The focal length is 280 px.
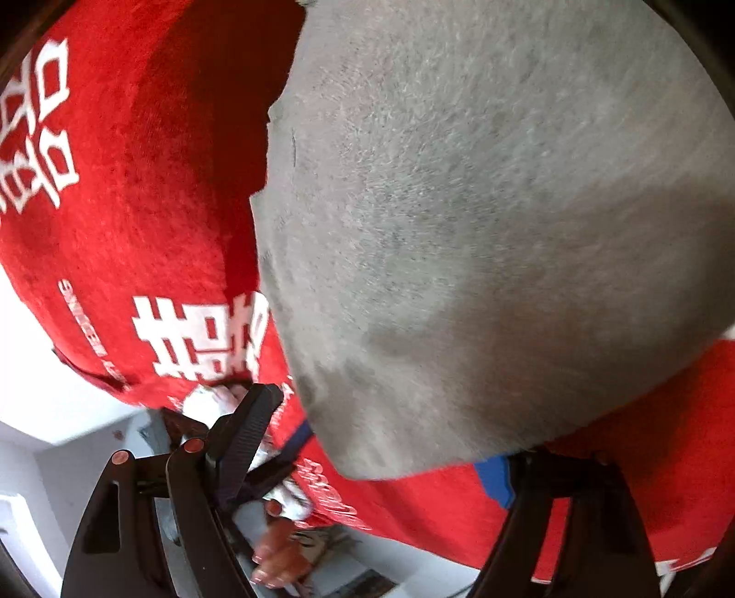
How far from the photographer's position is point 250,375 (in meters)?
0.77

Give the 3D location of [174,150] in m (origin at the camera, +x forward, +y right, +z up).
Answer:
(0.192, -0.177, 0.155)

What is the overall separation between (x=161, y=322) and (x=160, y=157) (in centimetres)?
36.0

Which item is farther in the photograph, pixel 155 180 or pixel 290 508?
pixel 290 508

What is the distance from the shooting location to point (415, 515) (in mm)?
210

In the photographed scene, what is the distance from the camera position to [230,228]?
32.6 cm

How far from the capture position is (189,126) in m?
0.18

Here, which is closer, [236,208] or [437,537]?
[437,537]

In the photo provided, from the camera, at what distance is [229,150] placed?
232mm

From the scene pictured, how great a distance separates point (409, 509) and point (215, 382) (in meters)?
0.68

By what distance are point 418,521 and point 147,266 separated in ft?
1.51

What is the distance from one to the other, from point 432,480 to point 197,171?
34.5 centimetres

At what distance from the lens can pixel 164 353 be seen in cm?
53.7

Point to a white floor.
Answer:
[55,414]

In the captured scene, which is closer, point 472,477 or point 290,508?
point 472,477

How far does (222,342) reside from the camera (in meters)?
0.55

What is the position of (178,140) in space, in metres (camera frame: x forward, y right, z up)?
(0.186, -0.170, 0.160)

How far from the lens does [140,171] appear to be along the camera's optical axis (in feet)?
0.63
